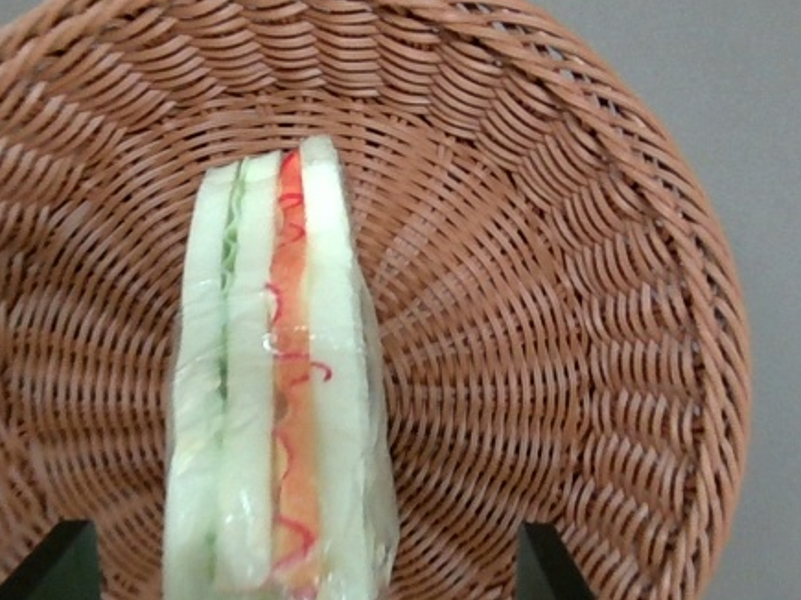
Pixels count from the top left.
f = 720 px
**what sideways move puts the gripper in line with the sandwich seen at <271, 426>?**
Left 0.010 m.

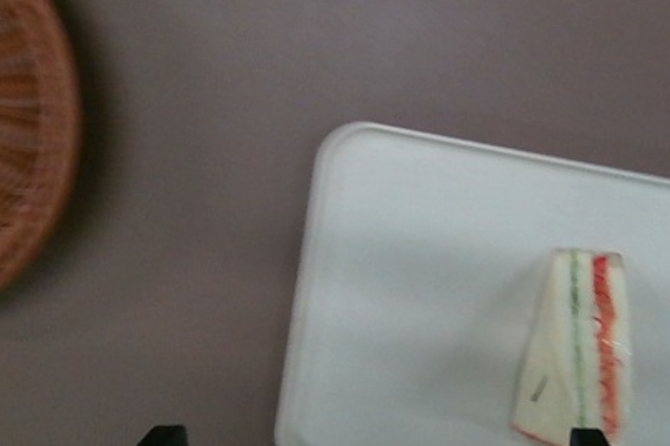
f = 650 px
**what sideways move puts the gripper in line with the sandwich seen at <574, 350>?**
Right 0.118 m.

